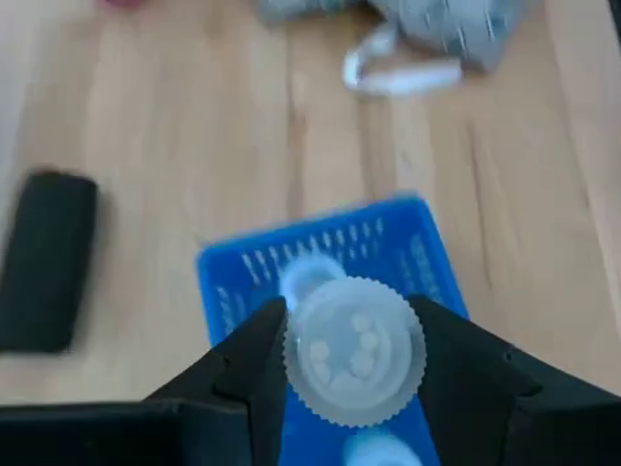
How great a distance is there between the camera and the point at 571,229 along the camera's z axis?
0.25 metres

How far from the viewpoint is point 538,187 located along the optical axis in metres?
0.26

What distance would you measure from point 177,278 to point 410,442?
15.9 centimetres

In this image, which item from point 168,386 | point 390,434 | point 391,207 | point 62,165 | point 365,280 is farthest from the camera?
point 62,165

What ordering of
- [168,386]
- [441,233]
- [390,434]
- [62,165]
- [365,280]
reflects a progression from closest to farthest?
[168,386]
[365,280]
[390,434]
[441,233]
[62,165]

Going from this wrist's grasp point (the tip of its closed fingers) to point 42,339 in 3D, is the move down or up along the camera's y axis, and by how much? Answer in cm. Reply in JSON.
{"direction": "down", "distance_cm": 3.6}

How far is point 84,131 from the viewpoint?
0.925ft

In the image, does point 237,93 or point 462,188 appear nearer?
point 462,188

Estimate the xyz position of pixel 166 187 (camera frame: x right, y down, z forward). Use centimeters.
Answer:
(-9.2, -2.9, 26.8)

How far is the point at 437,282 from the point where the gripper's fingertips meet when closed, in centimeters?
9.7

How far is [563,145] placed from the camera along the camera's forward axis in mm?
266

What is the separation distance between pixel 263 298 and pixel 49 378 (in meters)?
0.13

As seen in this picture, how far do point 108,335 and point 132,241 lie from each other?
2.27 inches

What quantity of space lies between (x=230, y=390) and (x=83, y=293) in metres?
0.23

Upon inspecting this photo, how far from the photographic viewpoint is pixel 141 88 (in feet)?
0.95

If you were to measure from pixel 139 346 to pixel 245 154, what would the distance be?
133 millimetres

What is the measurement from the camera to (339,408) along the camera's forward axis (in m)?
0.08

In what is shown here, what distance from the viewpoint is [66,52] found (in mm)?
301

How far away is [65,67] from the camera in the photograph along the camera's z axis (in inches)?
11.70

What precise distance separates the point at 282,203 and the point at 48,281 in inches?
5.43

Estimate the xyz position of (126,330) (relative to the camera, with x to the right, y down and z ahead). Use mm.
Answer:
(-107, 57, 242)

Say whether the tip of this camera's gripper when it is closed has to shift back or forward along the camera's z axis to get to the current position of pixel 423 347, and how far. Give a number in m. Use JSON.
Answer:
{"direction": "back", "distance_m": 0.020}

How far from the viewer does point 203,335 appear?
0.24m

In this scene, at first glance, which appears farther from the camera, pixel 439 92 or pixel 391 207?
pixel 439 92

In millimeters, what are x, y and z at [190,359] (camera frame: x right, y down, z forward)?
(-68, 72, 236)

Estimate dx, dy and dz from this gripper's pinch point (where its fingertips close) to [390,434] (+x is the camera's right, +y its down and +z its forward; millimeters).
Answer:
(32, 85, 108)

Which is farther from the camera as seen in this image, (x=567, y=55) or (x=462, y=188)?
(x=567, y=55)
